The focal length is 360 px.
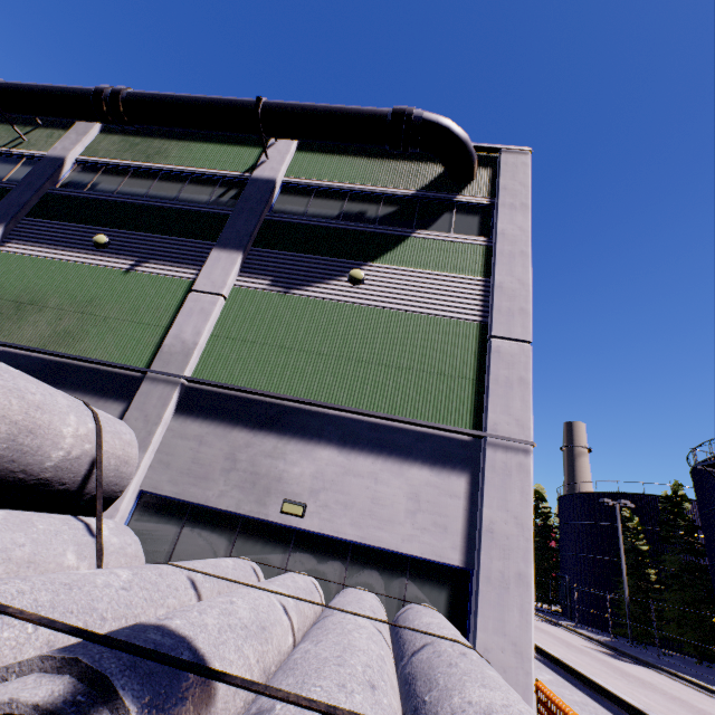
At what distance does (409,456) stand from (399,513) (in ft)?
3.80

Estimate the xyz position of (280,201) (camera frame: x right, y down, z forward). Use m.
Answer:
(-2.52, -5.14, 11.79)

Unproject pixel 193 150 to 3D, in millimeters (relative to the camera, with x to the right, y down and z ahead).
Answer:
(-5994, -7590, 13094)

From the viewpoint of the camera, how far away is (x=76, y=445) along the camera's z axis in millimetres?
5555

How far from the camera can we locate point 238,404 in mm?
8406

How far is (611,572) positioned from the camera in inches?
1325

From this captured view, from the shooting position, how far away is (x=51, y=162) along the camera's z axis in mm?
12781

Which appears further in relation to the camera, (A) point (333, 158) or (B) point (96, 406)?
(A) point (333, 158)

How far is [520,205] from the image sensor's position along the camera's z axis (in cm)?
1074

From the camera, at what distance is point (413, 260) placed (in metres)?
10.2

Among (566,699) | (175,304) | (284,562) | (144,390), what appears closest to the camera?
(284,562)

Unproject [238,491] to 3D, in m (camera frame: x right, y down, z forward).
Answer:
(-2.50, 2.81, 7.51)

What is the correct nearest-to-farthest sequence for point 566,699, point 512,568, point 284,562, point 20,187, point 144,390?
1. point 512,568
2. point 284,562
3. point 144,390
4. point 566,699
5. point 20,187

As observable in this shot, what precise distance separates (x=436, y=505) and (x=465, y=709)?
5.12 meters

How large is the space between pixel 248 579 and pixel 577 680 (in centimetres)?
1441

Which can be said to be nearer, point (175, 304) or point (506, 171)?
point (175, 304)

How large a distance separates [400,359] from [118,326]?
24.8 ft

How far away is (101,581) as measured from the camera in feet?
9.50

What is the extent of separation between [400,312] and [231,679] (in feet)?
27.5

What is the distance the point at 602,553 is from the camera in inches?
1374

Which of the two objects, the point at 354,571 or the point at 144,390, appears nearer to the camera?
the point at 354,571

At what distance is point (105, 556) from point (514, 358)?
8.59m

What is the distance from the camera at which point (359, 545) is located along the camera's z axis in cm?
705
